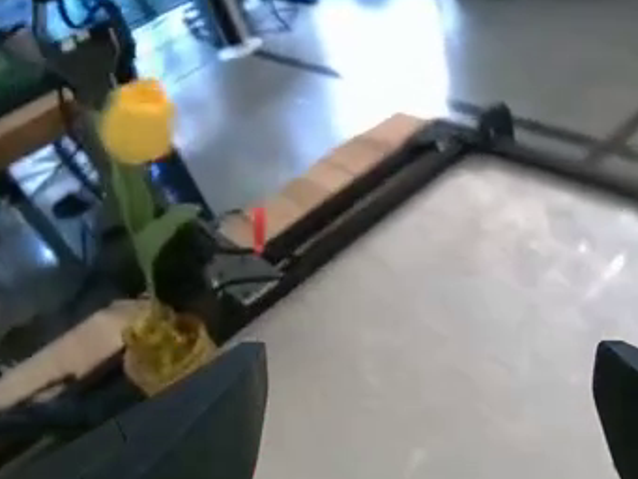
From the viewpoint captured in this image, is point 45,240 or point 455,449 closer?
point 455,449

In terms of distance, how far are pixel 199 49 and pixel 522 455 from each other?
4.027m

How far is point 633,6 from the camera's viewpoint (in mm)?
2673

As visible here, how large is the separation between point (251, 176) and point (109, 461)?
2.596 meters

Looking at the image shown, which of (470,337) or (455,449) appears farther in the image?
(470,337)

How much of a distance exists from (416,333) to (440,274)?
7.6 centimetres

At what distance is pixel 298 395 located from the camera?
52.2 cm

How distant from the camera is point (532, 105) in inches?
91.31

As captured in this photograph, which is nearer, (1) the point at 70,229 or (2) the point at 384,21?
(1) the point at 70,229

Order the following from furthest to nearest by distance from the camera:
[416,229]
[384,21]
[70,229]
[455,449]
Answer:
[384,21] > [70,229] > [416,229] > [455,449]

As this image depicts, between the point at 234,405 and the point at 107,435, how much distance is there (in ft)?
0.068

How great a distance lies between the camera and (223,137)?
9.939 ft

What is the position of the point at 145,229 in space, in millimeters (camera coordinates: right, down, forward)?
(-138, -8, 510)

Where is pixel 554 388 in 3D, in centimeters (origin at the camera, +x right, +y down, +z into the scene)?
(17.8, 11.2, 43.7)

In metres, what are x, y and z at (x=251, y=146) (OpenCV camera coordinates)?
(-0.297, -0.421, 2.856)

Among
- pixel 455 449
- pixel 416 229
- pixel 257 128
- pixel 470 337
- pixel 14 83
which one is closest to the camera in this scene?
pixel 455 449

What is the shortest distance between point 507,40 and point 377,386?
268.6 cm

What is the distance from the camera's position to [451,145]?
0.719 metres

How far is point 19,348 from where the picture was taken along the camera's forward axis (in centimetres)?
181.2

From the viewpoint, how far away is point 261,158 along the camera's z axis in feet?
8.986

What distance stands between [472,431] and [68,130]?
49.69 inches

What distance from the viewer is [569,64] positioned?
8.073 feet

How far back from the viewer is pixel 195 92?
3.620 metres
